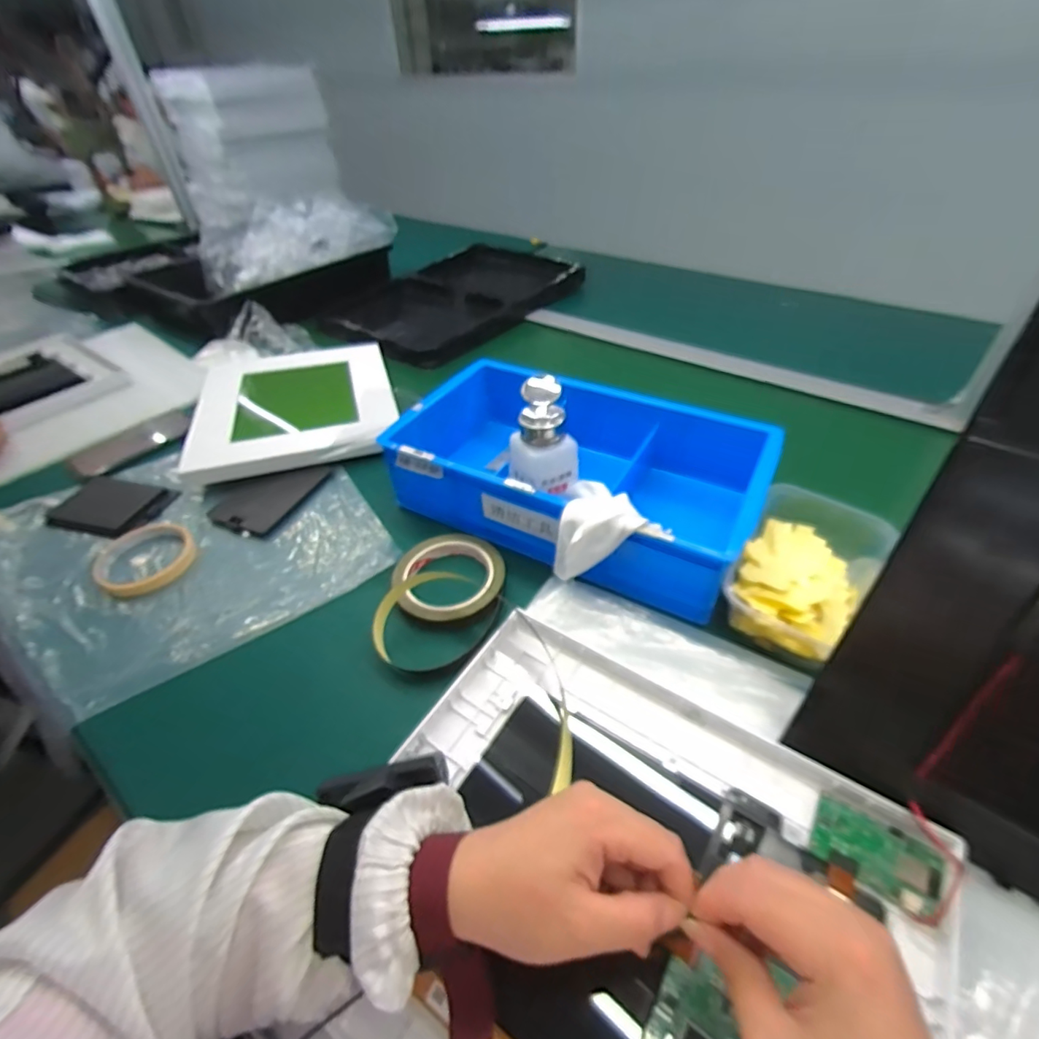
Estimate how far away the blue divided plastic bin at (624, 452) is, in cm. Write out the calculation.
Edge pixels: (415, 403), (752, 531)
Actual size ≈ 37.0 cm
Size in pixels = sqrt((752 - 415)^2 + (531 - 403)^2) = 360 px
Focal length ≈ 510 px
Depth = focal length * actual size / size in pixels = 510 * 37.0 / 360 = 52.4 cm
